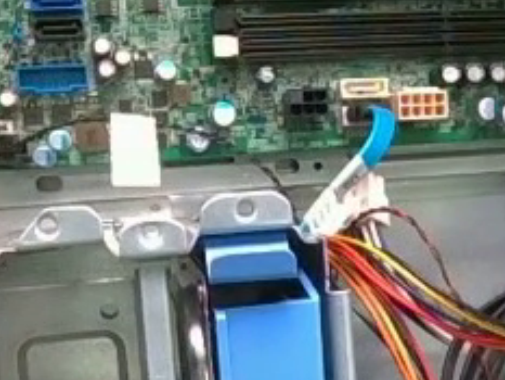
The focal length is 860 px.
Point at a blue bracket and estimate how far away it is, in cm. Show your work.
Position in the image: (265, 300)
Edge pixels: (214, 340), (322, 328)
Apparent size = √((322 − 214)² + (340 − 328)²) = 109 px
Real size ≈ 2.2 cm
Distance from the camera = focal length × real size ÷ apparent size = 860 × 2.2 ÷ 109 = 17.4 cm
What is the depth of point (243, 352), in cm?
16.8
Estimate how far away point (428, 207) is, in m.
0.334
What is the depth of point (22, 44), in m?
0.286
